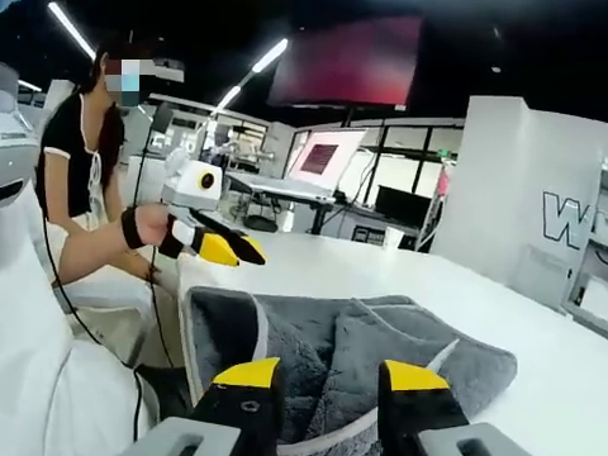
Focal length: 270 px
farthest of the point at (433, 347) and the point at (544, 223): point at (544, 223)
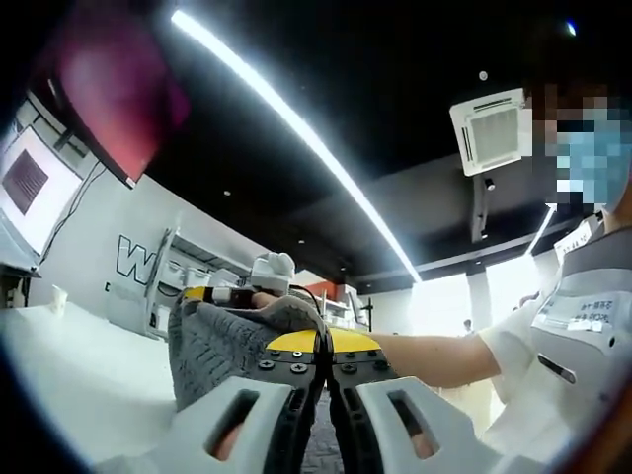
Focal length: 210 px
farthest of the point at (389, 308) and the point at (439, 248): point at (389, 308)
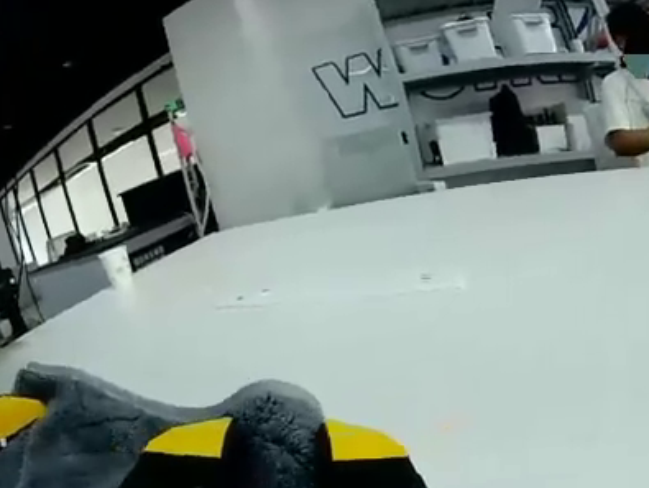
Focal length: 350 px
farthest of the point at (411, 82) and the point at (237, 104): point at (237, 104)
